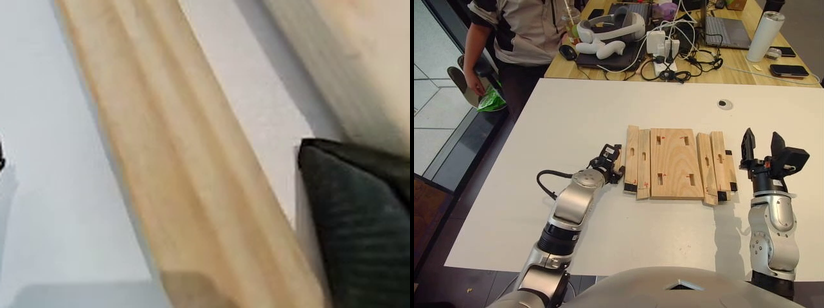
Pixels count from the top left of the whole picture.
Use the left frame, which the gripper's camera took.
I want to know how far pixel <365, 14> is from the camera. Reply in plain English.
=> The estimated depth of pixel <365, 14> from the camera is 8.2 centimetres.
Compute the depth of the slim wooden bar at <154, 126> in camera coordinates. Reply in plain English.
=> The depth of the slim wooden bar at <154, 126> is 9.0 centimetres.
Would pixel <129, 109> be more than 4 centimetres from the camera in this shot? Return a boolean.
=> True
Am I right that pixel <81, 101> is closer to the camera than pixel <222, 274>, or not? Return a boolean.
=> False
